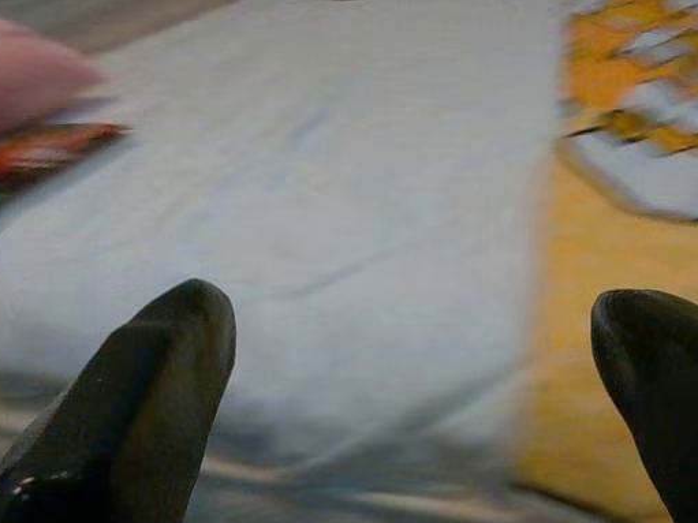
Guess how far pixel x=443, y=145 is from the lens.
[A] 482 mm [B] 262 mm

[A]

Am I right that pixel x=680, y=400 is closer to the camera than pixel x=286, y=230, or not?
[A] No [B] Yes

[B]

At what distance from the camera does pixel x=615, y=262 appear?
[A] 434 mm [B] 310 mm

[B]

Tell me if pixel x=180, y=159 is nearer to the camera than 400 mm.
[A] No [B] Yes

[A]

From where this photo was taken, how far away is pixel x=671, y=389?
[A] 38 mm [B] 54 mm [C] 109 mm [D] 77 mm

[D]

